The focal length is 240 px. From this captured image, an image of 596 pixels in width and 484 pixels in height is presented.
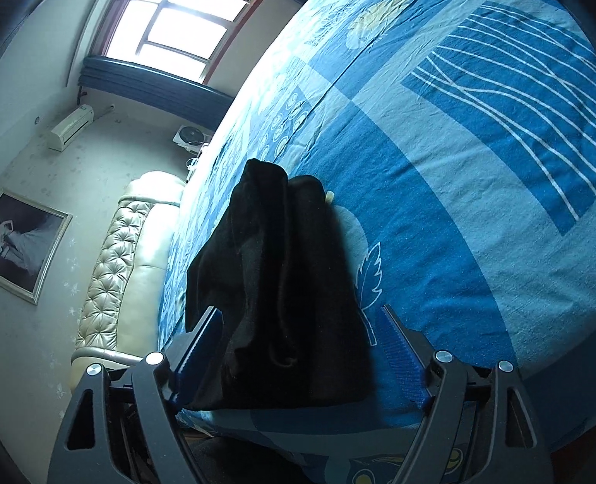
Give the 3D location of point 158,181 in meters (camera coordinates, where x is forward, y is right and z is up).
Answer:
(1.744, -1.211, 0.530)

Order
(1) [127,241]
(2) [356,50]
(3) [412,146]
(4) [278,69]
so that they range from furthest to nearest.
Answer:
(1) [127,241] → (4) [278,69] → (2) [356,50] → (3) [412,146]

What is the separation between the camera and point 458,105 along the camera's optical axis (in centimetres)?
9.3

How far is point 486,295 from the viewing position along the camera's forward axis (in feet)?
0.225

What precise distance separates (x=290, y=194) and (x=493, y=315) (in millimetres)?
139

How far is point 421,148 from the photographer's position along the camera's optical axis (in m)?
0.114

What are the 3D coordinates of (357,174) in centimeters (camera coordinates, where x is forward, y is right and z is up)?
(15.8, 4.2, 4.8)

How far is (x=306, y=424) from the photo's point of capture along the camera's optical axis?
129 mm

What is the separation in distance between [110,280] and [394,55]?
1.669 metres

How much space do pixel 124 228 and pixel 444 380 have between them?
6.173 feet

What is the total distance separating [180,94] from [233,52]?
840 mm

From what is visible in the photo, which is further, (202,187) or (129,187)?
(129,187)

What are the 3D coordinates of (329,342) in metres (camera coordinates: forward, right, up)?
(0.110, 0.016, -0.051)

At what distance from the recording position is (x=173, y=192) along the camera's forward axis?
173.9cm

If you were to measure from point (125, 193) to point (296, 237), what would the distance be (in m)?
2.107

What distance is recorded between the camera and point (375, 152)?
0.146 meters

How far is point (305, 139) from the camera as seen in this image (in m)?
0.243

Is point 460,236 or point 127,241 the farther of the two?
point 127,241

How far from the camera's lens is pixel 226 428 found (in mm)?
223

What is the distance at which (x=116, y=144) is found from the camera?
77.75 inches

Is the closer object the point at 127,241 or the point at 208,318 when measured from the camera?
the point at 208,318

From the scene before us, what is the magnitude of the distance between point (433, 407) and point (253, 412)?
196 mm

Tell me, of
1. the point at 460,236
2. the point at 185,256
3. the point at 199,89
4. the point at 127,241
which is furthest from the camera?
the point at 199,89
